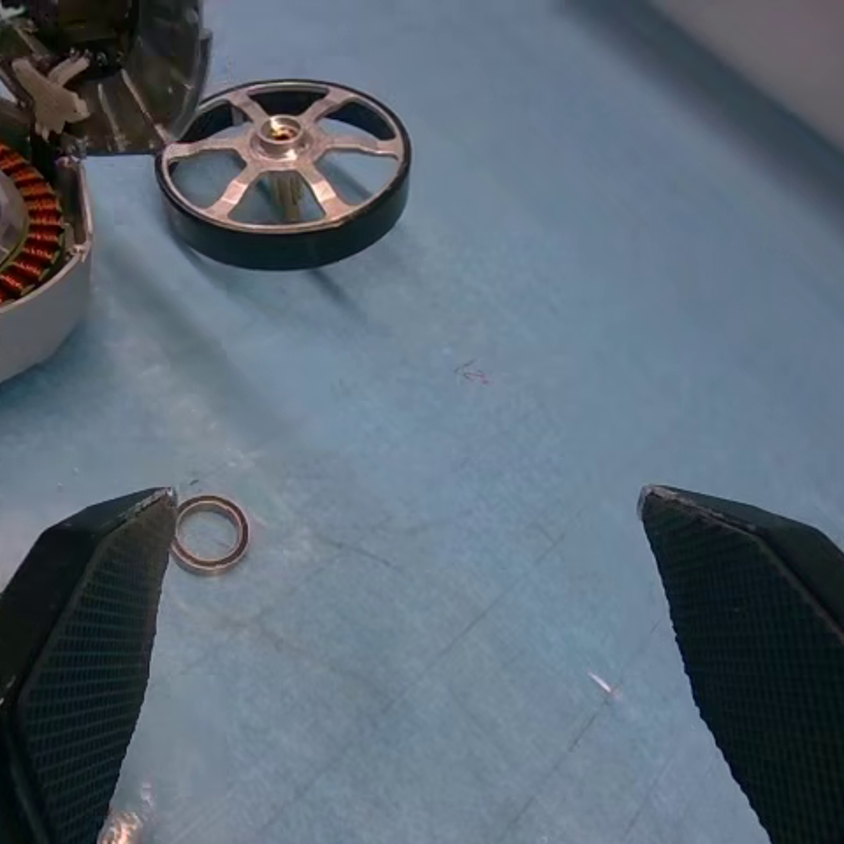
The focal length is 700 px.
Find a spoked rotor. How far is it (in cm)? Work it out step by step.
Pixel: (283, 167)
Edge pixels: (157, 174), (408, 174)
Size in pixels = 408 - 157 = 251 px
Real size: about 8.2 cm
Depth = focal length * real size / size in pixels = 700 * 8.2 / 251 = 22.9 cm
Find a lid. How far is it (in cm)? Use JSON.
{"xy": [120, 71], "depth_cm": 16.6}
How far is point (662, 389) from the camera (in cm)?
26.3
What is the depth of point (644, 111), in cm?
39.3
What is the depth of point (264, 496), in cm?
18.7
